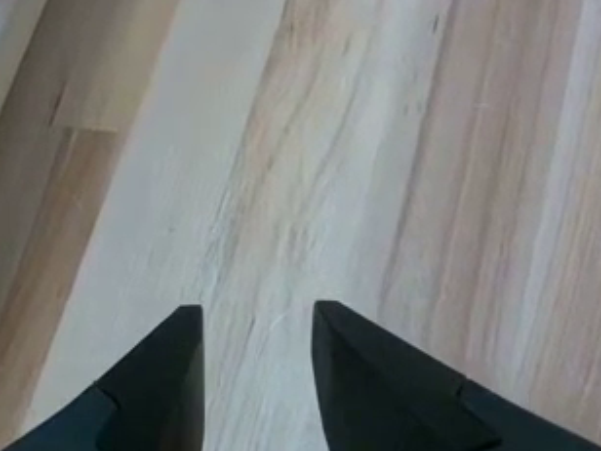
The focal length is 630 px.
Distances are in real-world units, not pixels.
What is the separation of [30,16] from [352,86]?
0.107 m

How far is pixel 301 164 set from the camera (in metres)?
0.191

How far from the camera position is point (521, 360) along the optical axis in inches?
6.13

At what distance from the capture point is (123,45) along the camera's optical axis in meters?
0.230

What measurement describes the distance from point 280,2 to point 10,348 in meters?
0.148

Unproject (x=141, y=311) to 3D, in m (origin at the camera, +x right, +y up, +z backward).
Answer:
(-0.049, -0.026, -0.189)

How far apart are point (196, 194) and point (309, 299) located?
0.052 metres

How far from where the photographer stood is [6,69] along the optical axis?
0.190 metres

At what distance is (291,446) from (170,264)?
6.5 centimetres

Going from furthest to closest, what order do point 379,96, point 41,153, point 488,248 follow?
1. point 41,153
2. point 379,96
3. point 488,248

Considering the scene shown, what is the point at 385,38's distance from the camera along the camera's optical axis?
0.646 ft

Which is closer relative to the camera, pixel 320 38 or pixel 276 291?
pixel 276 291

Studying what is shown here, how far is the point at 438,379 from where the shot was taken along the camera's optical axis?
0.079m

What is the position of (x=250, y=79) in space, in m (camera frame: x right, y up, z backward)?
(-0.017, 0.048, -0.207)

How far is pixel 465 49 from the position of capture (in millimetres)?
188

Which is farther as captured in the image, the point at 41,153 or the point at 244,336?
the point at 41,153

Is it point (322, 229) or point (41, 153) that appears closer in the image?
point (322, 229)

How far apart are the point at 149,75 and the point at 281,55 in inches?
1.98

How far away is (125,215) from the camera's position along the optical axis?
0.204 metres

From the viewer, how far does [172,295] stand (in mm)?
188

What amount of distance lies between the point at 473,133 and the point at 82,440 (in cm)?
14.4

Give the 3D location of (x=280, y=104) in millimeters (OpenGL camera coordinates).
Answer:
(-7, 38, -200)

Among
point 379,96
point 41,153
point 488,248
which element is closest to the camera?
point 488,248
